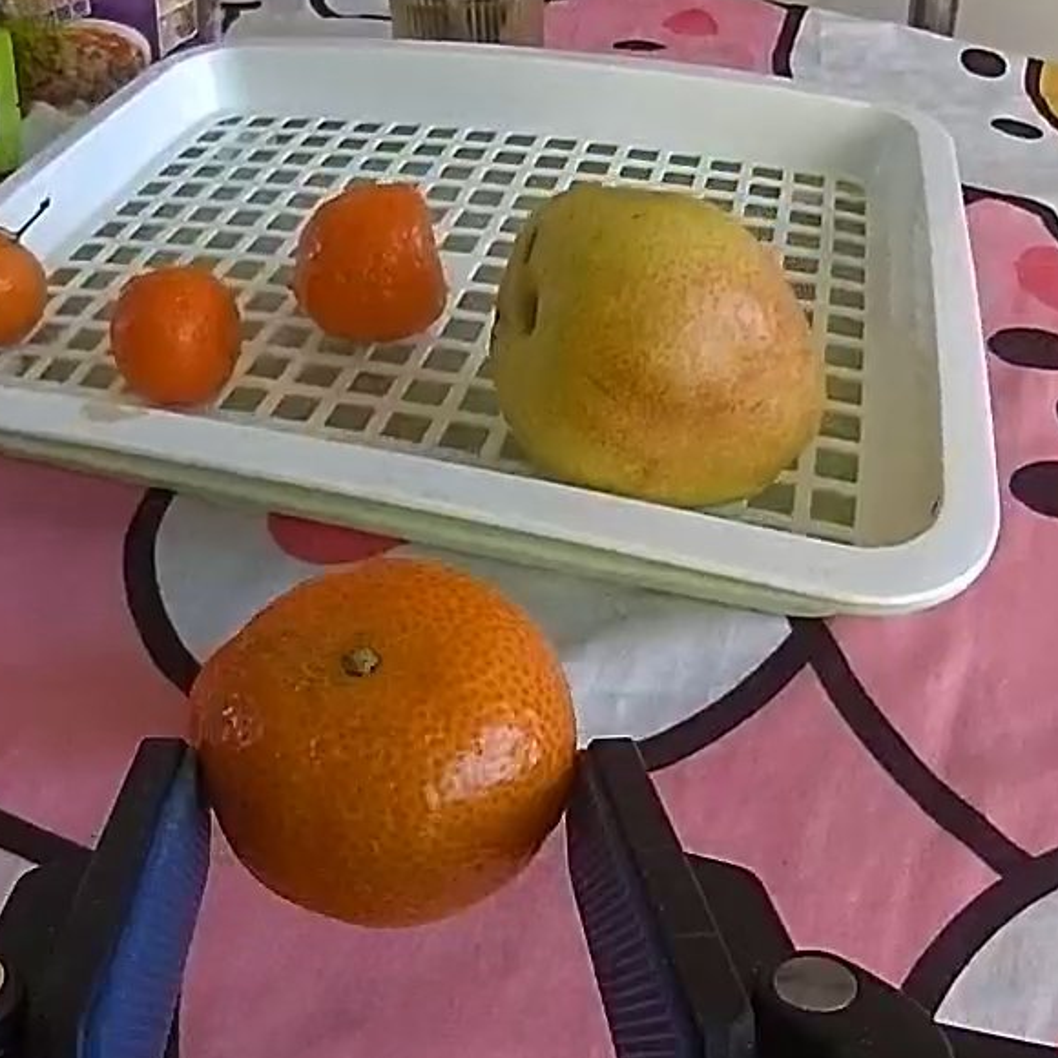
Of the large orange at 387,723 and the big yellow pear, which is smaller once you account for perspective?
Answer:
The large orange
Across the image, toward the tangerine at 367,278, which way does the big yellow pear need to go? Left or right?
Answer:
Left
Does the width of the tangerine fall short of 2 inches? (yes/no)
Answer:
Yes
